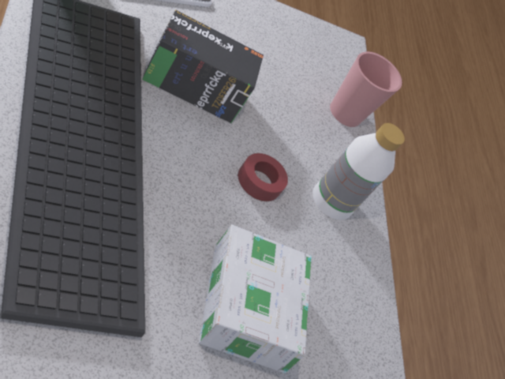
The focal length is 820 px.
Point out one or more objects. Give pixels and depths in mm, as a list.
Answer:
- box [203,67]: 944 mm

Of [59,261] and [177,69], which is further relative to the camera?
[177,69]

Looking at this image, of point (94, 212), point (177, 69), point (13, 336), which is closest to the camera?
point (13, 336)

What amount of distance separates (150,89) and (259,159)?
0.155m

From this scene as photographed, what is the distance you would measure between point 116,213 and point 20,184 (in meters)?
0.096

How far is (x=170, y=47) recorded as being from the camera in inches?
36.69

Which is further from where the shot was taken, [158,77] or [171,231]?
[158,77]

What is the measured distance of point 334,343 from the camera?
868 mm

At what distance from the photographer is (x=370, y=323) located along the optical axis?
908 millimetres

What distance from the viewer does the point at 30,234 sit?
75.8 cm

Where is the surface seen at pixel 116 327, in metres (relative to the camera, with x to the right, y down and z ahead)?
(-0.124, 0.125, 0.746)

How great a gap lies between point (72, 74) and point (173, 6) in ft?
0.765

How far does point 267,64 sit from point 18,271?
0.496 metres

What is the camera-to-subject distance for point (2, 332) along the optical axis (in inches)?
27.89

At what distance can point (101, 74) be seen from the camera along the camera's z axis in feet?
3.028

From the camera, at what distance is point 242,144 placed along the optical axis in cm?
98.6

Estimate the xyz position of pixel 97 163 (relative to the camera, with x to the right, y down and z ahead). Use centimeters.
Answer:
(-16.0, -2.6, 84.4)

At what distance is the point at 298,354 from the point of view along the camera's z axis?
0.788 metres
